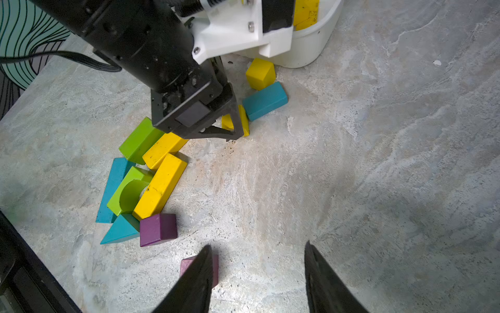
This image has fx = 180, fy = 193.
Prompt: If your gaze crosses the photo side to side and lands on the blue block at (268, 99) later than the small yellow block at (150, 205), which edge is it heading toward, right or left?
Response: right

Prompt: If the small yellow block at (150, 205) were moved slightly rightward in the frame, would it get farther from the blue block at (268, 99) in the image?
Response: no

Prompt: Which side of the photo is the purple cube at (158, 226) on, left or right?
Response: left

